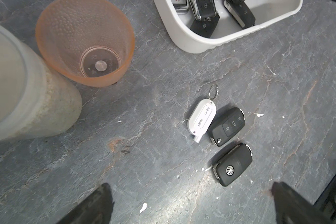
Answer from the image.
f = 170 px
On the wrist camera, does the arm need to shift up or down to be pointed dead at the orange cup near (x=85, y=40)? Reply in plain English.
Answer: Move up in the image.
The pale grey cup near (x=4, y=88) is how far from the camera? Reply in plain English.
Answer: Estimated at 88 mm.
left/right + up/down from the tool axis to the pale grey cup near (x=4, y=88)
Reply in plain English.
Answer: 98 mm to the left and 51 mm up.
